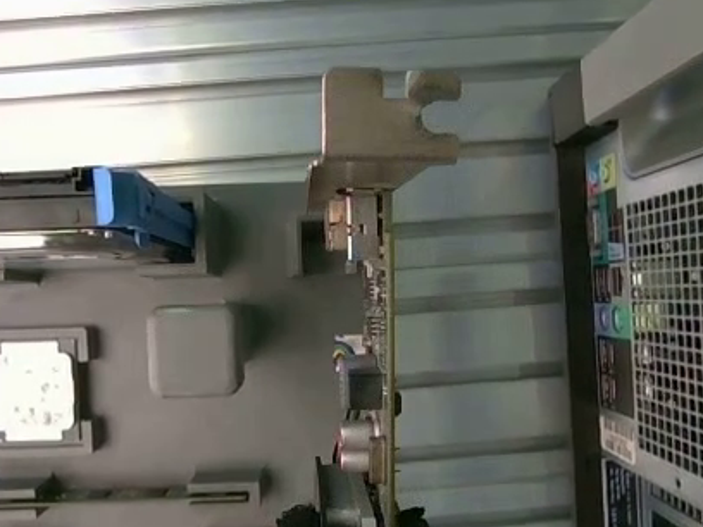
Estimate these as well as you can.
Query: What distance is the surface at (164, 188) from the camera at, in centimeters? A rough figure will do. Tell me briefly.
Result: Relative to the camera, the surface at (164, 188) sits at a depth of 34 cm.
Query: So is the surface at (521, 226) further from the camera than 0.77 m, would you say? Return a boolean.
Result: false
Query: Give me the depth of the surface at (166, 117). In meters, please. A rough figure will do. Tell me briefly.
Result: From the viewpoint of this photo, the surface at (166, 117) is 0.36 m away.
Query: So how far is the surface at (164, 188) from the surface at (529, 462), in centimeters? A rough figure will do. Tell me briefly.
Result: distance from the surface at (164, 188) to the surface at (529, 462) is roughly 24 cm
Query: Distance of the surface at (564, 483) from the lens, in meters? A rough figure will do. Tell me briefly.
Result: The camera sees the surface at (564, 483) at a depth of 0.36 m.
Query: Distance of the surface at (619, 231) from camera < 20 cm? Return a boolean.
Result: false
